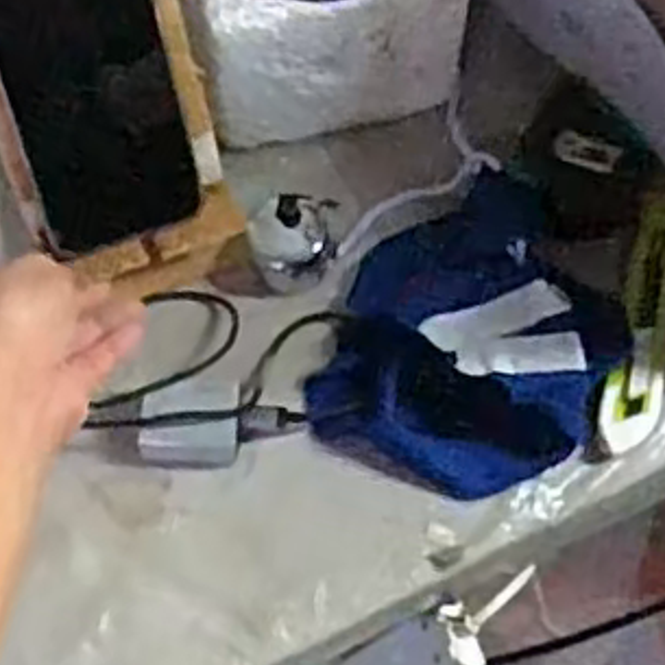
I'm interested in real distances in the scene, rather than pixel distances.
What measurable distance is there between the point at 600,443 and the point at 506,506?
0.06m

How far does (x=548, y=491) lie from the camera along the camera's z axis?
0.61m

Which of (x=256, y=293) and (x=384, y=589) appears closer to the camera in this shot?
(x=384, y=589)

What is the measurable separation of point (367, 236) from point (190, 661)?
243 millimetres

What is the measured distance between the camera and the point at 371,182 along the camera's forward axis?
27.36 inches

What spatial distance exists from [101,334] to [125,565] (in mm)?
113

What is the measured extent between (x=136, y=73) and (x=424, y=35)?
0.17 metres

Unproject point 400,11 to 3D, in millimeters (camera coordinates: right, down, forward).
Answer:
(35, -167, 640)

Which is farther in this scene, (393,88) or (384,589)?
(393,88)

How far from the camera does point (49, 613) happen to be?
0.59 metres

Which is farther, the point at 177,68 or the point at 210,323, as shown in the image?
the point at 210,323

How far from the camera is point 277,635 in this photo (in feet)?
1.92

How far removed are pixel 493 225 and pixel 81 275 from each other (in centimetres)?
21.3

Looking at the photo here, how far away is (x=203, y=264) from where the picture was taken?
25.76 inches

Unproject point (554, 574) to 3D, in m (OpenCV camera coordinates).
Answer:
(0.251, 0.273, 1.419)

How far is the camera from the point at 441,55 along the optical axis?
67.4cm

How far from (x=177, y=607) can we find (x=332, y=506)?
9.0cm

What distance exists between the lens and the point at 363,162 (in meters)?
0.70

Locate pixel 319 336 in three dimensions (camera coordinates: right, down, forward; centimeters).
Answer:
(-0.7, 0.2, 65.5)

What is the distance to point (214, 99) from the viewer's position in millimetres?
644

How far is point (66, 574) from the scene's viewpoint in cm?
59.9
